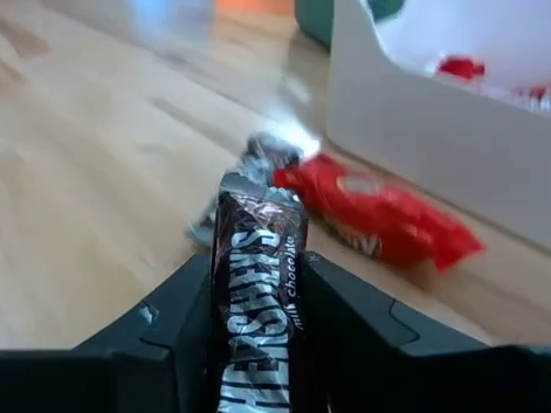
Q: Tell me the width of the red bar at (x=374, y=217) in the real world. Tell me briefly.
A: 3.0 cm, roughly.
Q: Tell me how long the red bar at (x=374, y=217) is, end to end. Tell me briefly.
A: Estimated 8.0 cm.
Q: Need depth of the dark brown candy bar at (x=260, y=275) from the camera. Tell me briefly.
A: I'd say 8.8 cm.
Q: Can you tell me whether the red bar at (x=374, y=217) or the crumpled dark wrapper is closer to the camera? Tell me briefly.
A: The red bar is closer.
